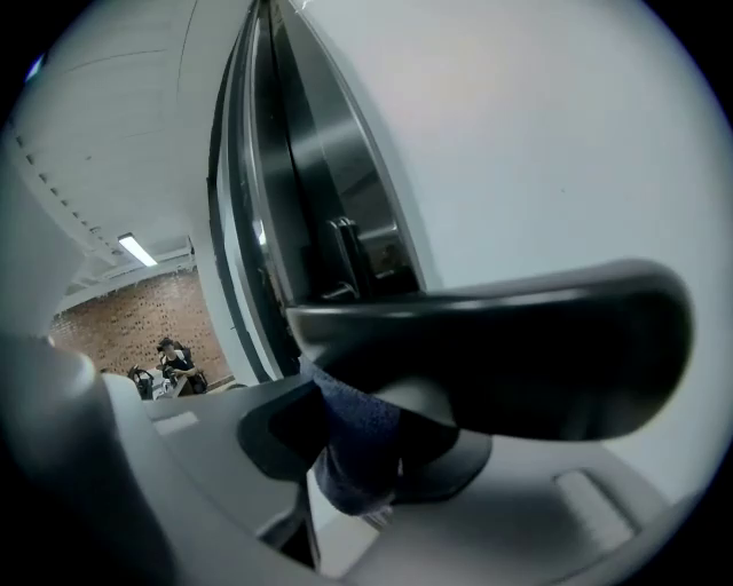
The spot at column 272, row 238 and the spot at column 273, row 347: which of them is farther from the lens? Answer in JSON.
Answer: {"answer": "spot at column 273, row 347"}
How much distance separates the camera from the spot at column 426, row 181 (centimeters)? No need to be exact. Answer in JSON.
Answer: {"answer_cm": 7}
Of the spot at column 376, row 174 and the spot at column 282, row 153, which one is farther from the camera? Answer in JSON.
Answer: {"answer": "spot at column 282, row 153"}
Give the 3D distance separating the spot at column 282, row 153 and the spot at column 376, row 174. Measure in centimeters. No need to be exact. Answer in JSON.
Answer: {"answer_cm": 10}
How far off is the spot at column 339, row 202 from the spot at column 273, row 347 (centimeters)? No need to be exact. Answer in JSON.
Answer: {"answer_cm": 13}
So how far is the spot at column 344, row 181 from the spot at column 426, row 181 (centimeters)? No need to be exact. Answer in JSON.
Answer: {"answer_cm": 5}
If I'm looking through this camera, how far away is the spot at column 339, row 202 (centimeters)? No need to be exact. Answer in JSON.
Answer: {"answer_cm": 11}
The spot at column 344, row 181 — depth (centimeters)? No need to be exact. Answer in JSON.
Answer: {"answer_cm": 10}
